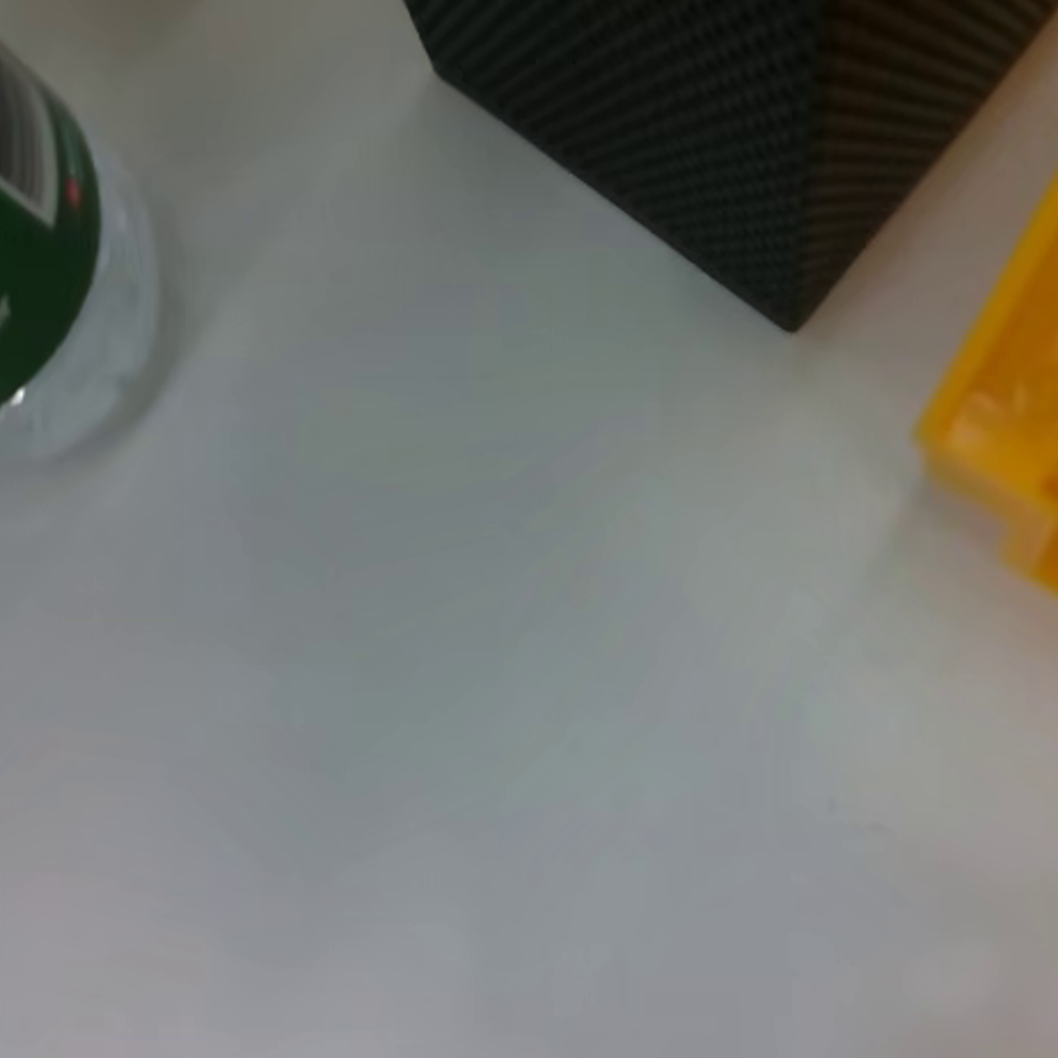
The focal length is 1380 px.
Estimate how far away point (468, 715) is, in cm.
20.0
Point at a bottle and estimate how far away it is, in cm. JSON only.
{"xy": [5, 246], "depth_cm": 16.5}
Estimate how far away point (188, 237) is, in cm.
21.5
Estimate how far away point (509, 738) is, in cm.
19.9
